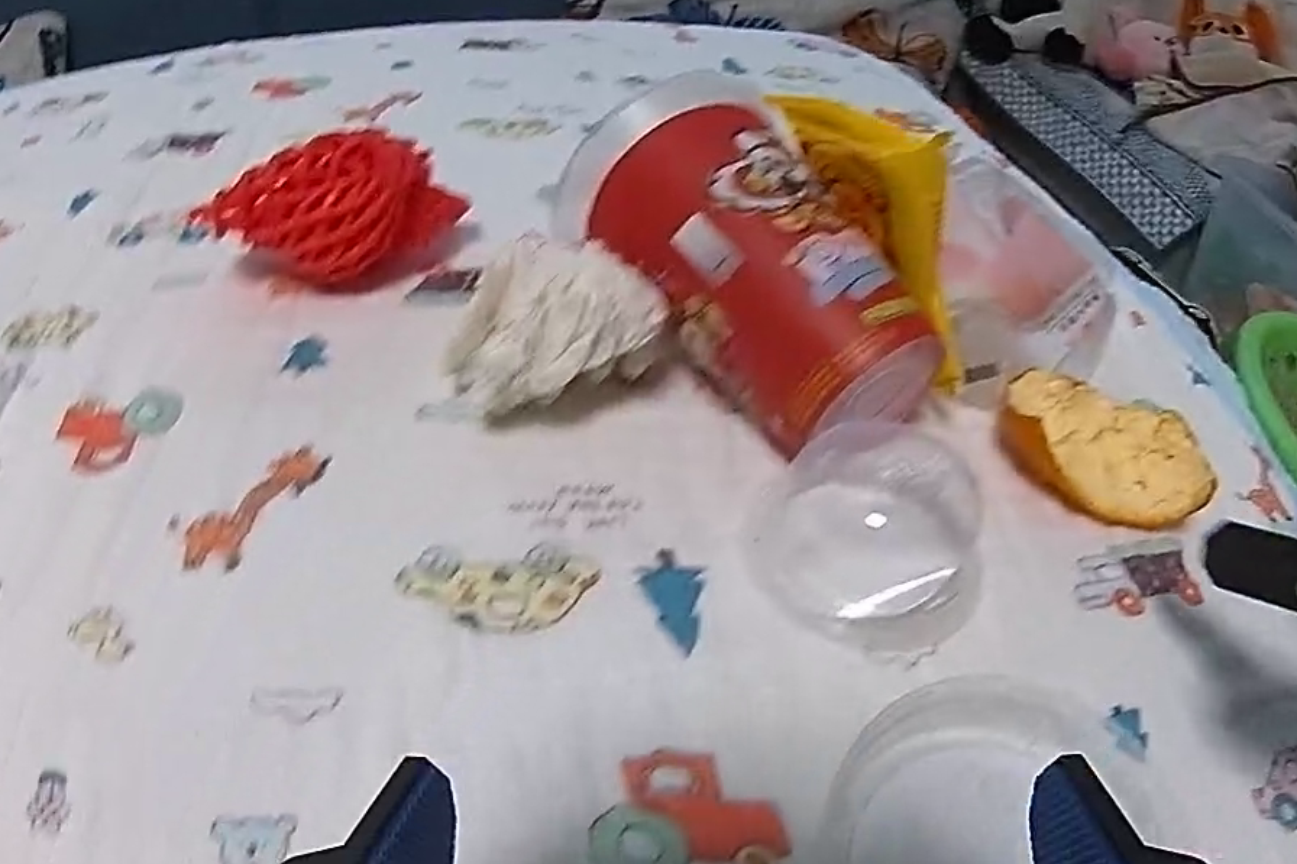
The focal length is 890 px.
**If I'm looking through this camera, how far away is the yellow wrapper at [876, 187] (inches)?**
Approximately 10.0 inches.

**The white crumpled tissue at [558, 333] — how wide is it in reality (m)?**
That'd be about 0.063 metres.

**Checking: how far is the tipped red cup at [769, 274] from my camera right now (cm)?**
It's roughly 24.1 centimetres from the lens.

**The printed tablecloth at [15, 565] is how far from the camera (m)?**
Somewhere near 0.191 metres.

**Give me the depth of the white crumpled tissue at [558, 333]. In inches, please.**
That's 9.4 inches.

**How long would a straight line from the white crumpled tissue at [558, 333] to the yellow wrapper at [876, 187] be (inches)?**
Looks like 4.2 inches.

